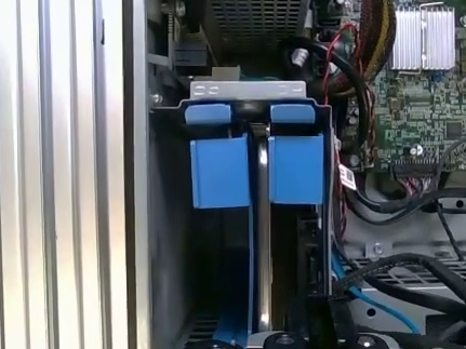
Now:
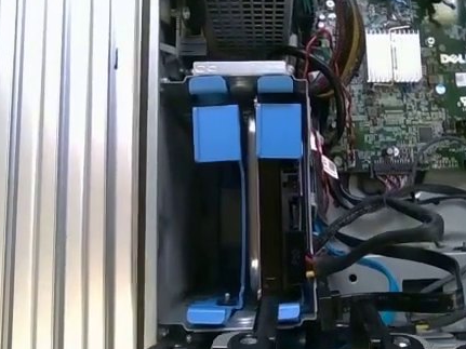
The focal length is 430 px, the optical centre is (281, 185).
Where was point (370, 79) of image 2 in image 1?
[395, 66]
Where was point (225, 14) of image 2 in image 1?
[229, 1]
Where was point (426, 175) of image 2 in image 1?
[451, 175]
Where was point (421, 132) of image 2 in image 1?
[448, 128]
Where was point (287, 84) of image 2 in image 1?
[307, 115]
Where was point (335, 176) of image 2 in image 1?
[353, 186]
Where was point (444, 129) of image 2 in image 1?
out of view
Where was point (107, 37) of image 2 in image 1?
[91, 6]
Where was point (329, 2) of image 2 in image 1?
out of view
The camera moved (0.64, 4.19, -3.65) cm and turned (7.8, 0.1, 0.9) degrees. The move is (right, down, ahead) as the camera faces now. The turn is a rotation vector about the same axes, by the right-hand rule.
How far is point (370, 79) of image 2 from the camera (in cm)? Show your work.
Same point in image 1: (395, 66)
Lens distortion: small
Without the rotation = (395, 66) rotated by (-7.8, -0.1, -0.9) degrees = (390, 125)
Parallax in y = 125 − 79 = 46 px
Pixels from centre = 125 − 185 = -60 px
Depth = (focal length × move down − pixels from centre × move ahead) ÷ parallax = (430 × 4.19 − (-60) × (-3.65)) ÷ 46 = (1801.7 − 219) ÷ 46 = 1582.7 ÷ 46 = 34.4 cm
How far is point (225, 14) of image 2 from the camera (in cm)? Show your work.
Same point in image 1: (229, 1)
Lens distortion: small
Without the rotation = (229, 1) rotated by (-7.8, -0.1, -0.9) degrees = (228, 68)
Parallax in y = 68 − 14 = 54 px
Pixels from centre = 68 − 185 = -117 px
Depth = (focal length × move down − pixels from centre × move ahead) ÷ parallax = (430 × 4.19 − (-117) × (-3.65)) ÷ 54 = (1801.7 − 427.05) ÷ 54 = 1374.65 ÷ 54 = 25.5 cm
